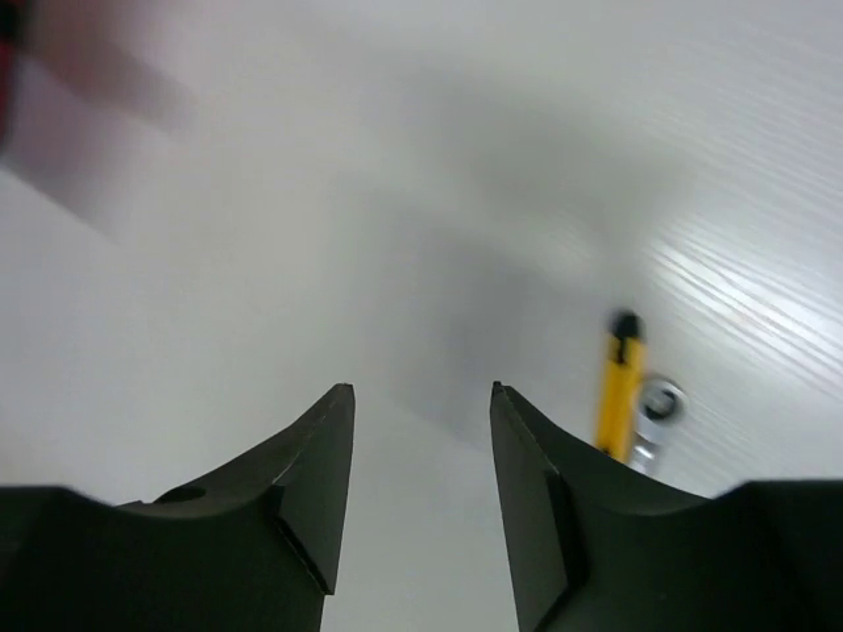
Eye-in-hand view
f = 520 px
Q: Is 7.4 centimetres more than the distance from the fingertips to the wrench @ (653,404)? Return a boolean.
A: false
